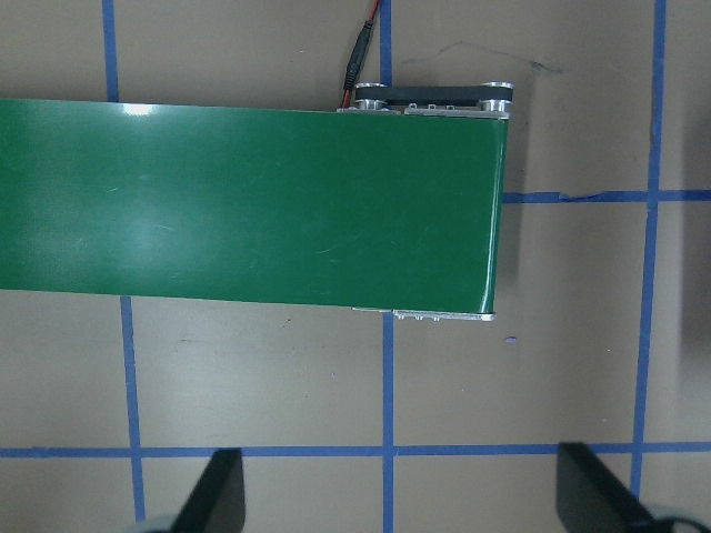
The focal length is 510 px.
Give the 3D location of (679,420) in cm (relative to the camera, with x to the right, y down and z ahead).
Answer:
(30.0, 14.9, 48.4)

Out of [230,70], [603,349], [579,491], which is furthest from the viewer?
[603,349]

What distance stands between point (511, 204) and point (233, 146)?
0.24 metres

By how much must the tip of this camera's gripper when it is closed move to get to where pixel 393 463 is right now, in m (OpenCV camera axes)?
(0.019, 0.133, 0.334)

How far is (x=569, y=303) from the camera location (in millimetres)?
471

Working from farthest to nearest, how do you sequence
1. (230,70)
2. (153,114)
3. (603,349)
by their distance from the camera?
(603,349) > (230,70) > (153,114)

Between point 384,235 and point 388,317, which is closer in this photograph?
point 384,235

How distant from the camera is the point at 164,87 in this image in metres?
0.45

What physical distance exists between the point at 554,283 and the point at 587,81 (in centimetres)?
17.9

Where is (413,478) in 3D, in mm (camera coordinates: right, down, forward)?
(50, 207, 495)

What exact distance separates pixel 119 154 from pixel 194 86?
10.0 centimetres

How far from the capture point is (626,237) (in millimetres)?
463

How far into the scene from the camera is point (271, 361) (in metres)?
0.48

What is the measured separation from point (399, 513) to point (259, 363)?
0.660 ft

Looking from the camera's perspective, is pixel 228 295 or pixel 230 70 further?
pixel 230 70

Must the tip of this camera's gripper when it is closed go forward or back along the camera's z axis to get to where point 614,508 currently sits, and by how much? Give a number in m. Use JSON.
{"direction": "back", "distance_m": 0.048}

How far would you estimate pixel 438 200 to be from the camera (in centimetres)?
39.2

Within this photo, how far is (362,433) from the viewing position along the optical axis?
490 mm

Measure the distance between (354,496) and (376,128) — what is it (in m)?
0.35

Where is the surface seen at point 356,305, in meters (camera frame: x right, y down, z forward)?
(-0.005, 0.033, 0.398)

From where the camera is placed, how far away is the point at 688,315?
0.47 meters

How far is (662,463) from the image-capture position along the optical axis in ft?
1.61

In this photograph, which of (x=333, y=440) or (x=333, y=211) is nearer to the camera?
(x=333, y=211)

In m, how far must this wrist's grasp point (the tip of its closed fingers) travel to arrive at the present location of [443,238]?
0.25

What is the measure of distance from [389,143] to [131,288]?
0.751ft

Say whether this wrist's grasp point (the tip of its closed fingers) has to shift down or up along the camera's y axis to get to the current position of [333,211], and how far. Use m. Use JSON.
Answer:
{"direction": "up", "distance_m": 0.100}

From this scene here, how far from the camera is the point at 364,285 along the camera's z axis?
0.40 m
